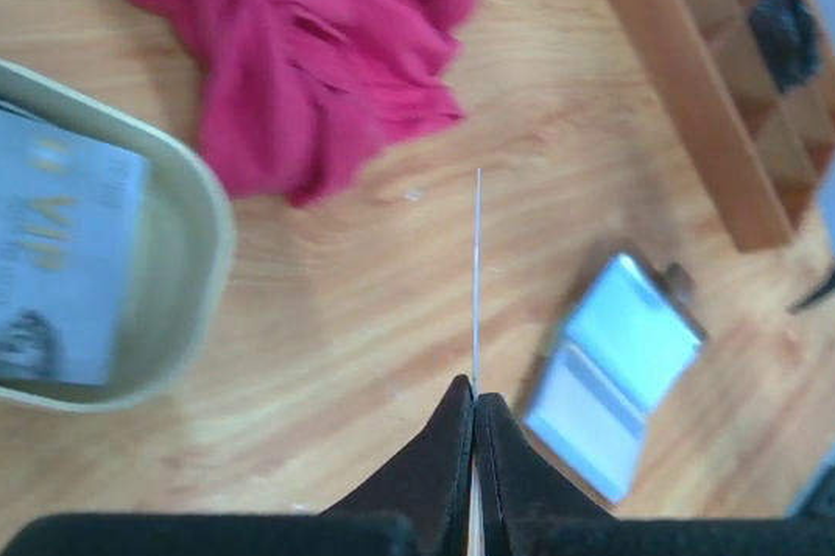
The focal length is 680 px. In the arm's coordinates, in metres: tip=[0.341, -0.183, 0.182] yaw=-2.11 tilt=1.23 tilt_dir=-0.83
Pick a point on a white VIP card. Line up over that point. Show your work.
White VIP card: at (10, 312)
Spot straight below the gripper: (217, 431)
Offset right in the picture ≈ -0.080 m
Offset up in the picture ≈ 0.031 m
Picture right, in the arm's axes = (cos(yaw), sin(yaw)) = (cos(-2.11), sin(-2.11)) = (-0.513, -0.858)
Picture up, in the arm's axes = (-sin(yaw), cos(yaw)) = (0.858, -0.513)
Move = offset right × picture right + offset up × picture up = -0.080 × (-0.513, -0.858) + 0.031 × (0.858, -0.513) = (0.068, 0.053) m
New position = tip + move = (0.341, -0.183) + (0.068, 0.053) = (0.409, -0.130) m
Length of the move = √(0.068² + 0.053²) = 0.086 m
Lined up before the move (within 0.02 m)? 0.086 ≥ 0.02, so no
